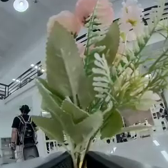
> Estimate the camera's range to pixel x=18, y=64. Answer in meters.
The distance from the camera to pixel x=18, y=64 comes out to 5.69 metres.
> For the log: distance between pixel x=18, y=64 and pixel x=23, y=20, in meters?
In the real scene, pixel x=18, y=64 and pixel x=23, y=20 are separated by 2.78 metres, point to point.
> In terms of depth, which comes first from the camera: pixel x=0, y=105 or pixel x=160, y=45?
In the depth comparison of pixel x=0, y=105 and pixel x=160, y=45, the closer one is pixel x=160, y=45.
